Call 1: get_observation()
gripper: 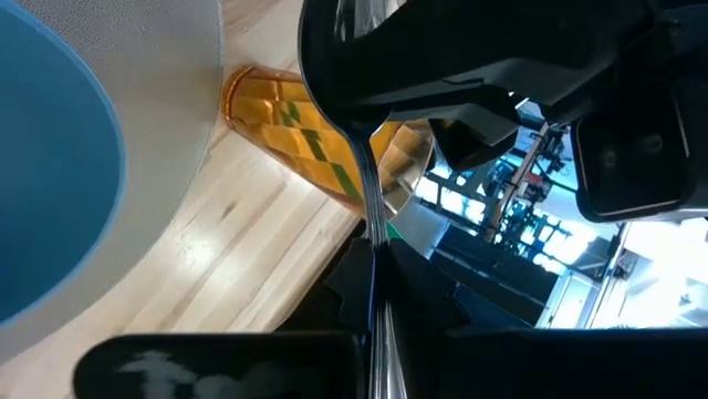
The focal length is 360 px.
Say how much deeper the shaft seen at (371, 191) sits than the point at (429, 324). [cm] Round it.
4 cm
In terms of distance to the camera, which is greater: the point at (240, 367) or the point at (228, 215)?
The point at (228, 215)
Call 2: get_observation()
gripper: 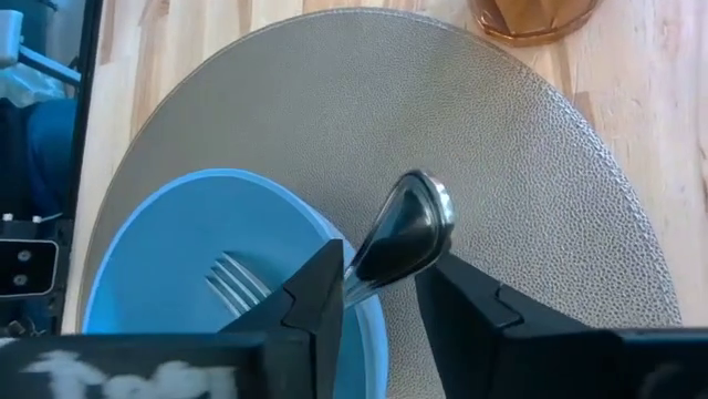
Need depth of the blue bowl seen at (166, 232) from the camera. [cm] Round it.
18 cm
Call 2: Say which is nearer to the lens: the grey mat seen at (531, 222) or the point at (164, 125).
The grey mat seen at (531, 222)
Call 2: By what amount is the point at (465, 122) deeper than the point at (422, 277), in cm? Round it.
9 cm
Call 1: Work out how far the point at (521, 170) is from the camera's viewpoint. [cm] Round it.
341 cm
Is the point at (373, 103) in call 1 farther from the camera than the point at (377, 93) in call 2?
No
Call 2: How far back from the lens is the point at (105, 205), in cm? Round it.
29 cm
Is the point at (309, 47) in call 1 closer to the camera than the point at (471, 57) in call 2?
Yes
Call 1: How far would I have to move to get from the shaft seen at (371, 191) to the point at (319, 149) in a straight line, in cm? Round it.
14 cm
